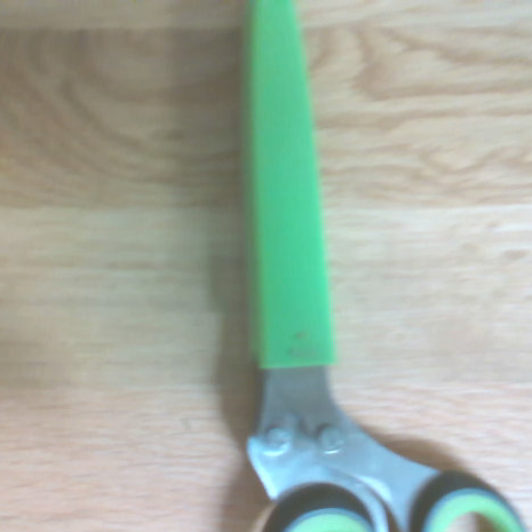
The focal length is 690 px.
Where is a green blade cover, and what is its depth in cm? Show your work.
Position in the image: (288, 280)
Opposite edges: (246, 184), (318, 181)
Size in pixels = sqrt((318 - 246)**2 + (184 - 181)**2) = 72 px
Actual size ~ 1.8 cm
Depth = focal length * actual size / size in pixels = 690 * 1.8 / 72 = 17.2 cm
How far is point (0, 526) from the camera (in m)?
0.190
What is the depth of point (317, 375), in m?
0.179
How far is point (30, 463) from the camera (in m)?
0.190
